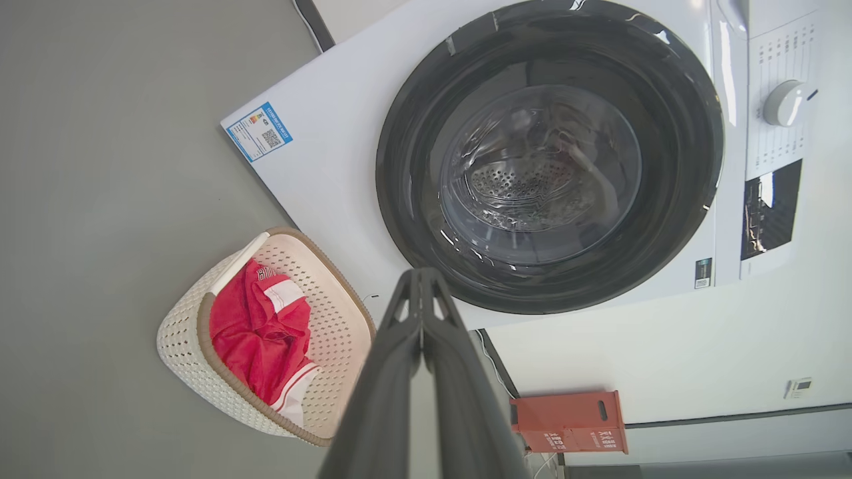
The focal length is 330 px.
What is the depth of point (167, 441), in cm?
37.4
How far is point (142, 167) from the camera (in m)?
0.446
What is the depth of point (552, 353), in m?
1.463
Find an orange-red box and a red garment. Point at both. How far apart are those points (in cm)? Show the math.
Orange-red box: at (566, 423), depth ≈ 152.3 cm
Red garment: at (261, 310), depth ≈ 47.0 cm
Gap in the image plane ≈ 121.5 cm
Depth gap = 152.3 − 47.0 = 105.3 cm
Total distance = √(gap in the image plane² + depth gap²) = √(121.5² + 105.3²) = 160.8 cm
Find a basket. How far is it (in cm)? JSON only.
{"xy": [282, 248], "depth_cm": 50.6}
